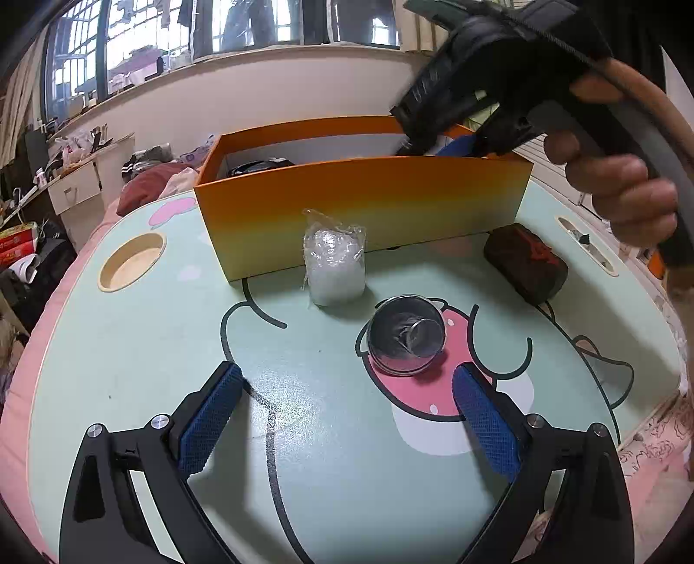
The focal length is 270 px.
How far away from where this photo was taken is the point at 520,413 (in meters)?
0.07

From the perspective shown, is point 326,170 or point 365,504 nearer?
point 365,504

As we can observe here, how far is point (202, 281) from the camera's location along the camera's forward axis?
0.531 feet

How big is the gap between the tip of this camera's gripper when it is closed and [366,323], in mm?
23

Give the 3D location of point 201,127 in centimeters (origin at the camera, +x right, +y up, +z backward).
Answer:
(-76.6, 86.9, -107.0)

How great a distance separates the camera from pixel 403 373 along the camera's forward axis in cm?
11.8

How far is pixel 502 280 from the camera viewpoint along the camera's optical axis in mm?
163

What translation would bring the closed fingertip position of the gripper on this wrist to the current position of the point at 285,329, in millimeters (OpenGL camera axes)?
(-31, 15, -6)

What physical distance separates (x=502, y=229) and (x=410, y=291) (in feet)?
0.28

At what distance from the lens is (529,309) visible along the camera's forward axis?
0.475ft

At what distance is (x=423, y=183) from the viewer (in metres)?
0.15

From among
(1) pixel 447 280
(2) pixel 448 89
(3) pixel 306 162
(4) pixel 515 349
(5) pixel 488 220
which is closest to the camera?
(2) pixel 448 89

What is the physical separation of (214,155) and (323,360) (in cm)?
16.3

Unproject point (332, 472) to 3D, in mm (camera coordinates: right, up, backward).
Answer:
(-5, -71, -87)

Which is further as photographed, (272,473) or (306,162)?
(306,162)

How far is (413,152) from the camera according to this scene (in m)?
0.15

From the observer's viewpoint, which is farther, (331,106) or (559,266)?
(331,106)

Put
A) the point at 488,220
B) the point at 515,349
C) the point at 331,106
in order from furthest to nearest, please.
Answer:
the point at 331,106 → the point at 488,220 → the point at 515,349

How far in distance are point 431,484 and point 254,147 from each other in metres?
0.27

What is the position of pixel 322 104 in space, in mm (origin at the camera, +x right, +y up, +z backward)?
(-121, 986, -1164)

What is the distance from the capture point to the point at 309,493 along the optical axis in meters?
0.08

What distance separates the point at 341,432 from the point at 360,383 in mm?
25

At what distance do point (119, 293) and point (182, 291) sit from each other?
0.221 ft

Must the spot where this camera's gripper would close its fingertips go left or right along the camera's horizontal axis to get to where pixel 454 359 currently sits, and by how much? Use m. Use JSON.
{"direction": "right", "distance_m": 0.055}

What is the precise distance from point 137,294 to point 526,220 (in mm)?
359

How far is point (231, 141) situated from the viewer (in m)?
0.20

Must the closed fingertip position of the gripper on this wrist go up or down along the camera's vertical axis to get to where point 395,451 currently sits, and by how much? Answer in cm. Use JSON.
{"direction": "down", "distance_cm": 3.0}
